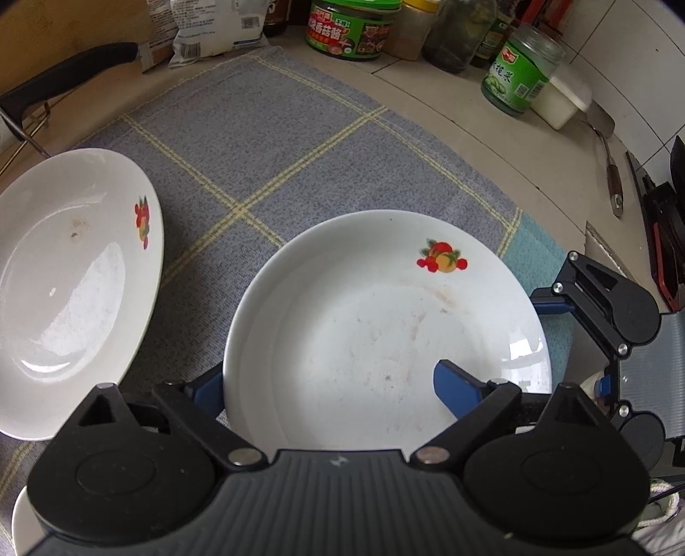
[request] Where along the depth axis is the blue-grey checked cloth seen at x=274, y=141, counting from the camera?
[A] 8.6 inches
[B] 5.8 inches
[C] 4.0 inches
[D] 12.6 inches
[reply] [A]
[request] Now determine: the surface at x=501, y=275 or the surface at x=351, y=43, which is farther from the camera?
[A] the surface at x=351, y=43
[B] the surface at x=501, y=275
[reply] [A]
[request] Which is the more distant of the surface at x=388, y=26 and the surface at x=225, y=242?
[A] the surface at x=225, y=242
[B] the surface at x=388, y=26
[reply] [B]
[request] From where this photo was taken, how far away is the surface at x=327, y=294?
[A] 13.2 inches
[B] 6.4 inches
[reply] [B]
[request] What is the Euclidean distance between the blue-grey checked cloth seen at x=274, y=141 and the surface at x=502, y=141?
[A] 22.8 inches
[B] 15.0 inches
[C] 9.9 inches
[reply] [C]
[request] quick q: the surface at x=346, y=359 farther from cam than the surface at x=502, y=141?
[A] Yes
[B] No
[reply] [B]
